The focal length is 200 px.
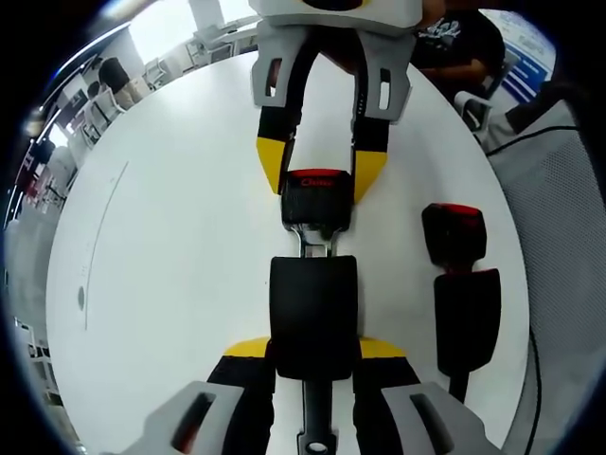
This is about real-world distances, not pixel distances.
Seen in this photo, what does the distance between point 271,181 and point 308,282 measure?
0.269 feet

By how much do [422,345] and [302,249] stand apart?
0.12m

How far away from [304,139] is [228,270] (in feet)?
0.48

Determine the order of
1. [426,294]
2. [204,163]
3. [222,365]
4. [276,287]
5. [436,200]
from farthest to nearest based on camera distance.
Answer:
[204,163], [436,200], [426,294], [276,287], [222,365]

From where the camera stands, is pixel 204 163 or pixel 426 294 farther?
pixel 204 163

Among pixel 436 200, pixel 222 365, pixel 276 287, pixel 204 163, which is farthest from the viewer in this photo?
pixel 204 163

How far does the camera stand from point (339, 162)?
0.574ft

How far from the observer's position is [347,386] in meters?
0.11

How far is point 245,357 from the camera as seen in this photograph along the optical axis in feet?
0.26

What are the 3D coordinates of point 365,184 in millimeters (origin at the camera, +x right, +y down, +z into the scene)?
(38, -41, 135)

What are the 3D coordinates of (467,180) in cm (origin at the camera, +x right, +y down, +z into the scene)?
(17.1, -6.7, 16.5)

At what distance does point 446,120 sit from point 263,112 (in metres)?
0.26

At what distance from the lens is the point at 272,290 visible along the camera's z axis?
4.26 inches

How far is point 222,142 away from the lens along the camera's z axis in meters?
0.20

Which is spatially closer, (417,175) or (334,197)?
(334,197)

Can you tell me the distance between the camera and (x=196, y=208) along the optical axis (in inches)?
6.63

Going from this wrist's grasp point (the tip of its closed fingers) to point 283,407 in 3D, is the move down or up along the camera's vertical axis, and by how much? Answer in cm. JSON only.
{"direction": "down", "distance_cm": 6.3}

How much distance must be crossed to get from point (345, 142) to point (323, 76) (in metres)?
0.18

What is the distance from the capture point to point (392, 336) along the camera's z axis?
0.12 metres

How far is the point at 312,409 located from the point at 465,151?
0.31 m

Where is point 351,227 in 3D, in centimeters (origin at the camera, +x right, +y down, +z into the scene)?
(3.0, -1.1, 15.2)

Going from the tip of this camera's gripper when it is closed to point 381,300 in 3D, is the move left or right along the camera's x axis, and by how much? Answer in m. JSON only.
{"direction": "right", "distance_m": 0.046}

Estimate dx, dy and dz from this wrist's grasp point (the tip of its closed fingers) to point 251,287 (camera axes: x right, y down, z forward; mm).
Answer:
(-49, -24, 26)

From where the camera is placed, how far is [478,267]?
0.13 metres

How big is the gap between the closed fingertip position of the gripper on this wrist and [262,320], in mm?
43

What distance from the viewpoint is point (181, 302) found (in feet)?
0.46
